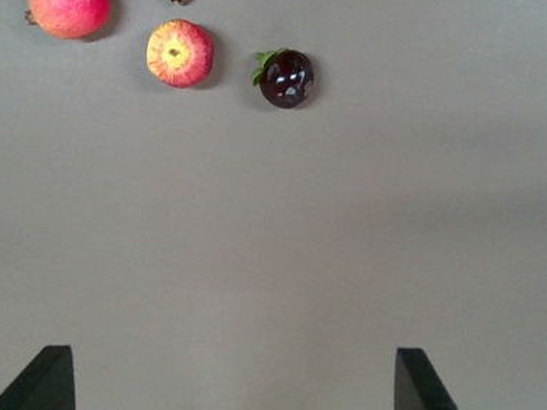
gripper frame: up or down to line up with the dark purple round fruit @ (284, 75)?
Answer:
Up
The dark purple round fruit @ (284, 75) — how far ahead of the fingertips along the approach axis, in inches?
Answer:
Roughly 16.0 in
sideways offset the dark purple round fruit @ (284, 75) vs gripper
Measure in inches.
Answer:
1.0 in to the right
